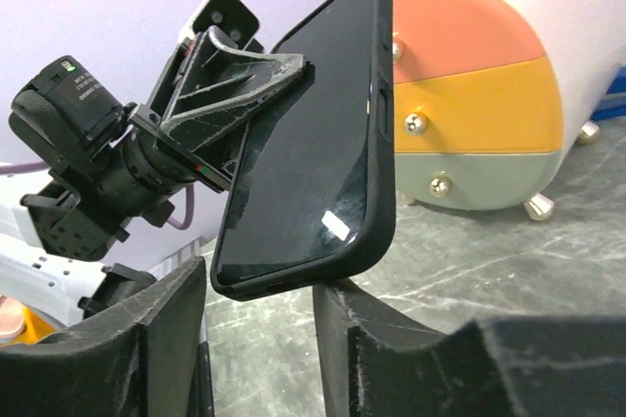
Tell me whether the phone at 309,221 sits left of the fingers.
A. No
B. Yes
A. No

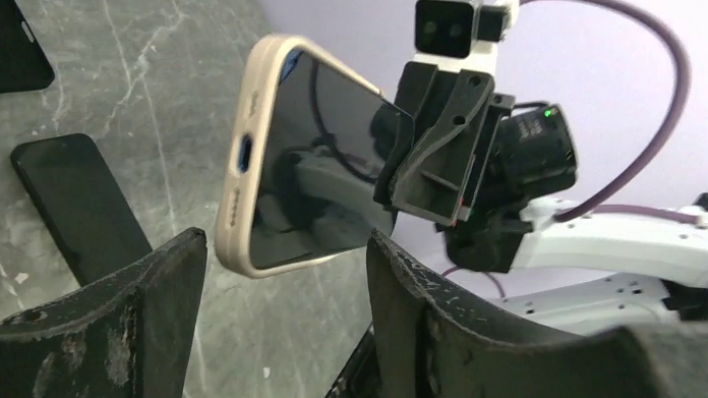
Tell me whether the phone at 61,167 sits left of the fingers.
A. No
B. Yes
B. Yes

